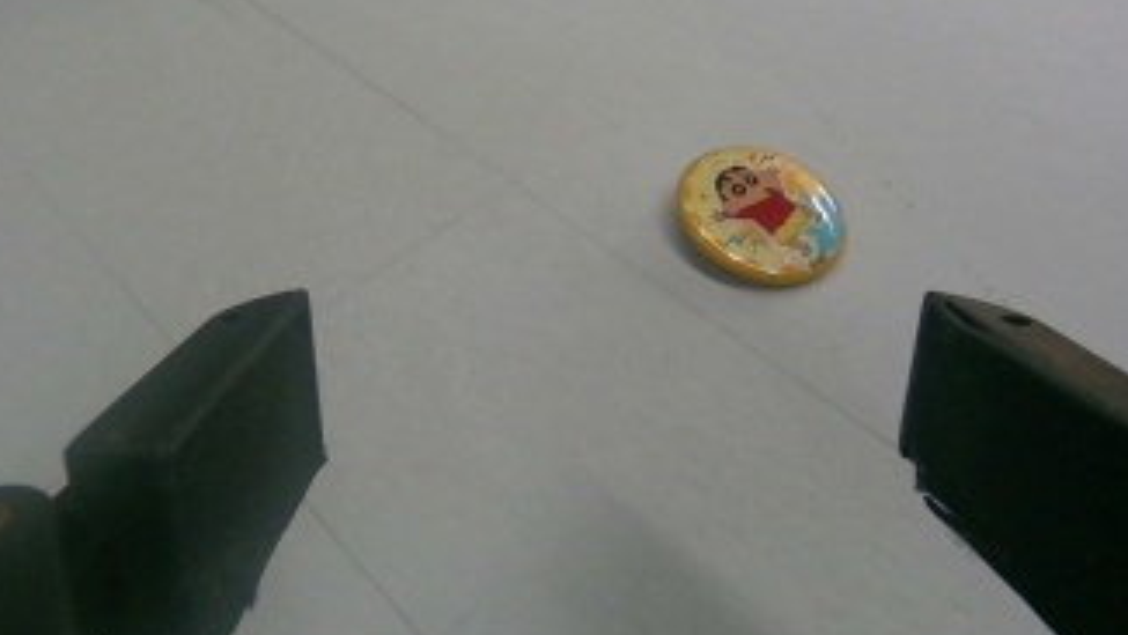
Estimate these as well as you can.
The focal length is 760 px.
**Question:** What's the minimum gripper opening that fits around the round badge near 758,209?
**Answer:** The round badge near 758,209 measures 4.4 cm across.

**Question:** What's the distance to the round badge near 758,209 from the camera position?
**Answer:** The distance from the camera to the round badge near 758,209 is 19.1 cm.

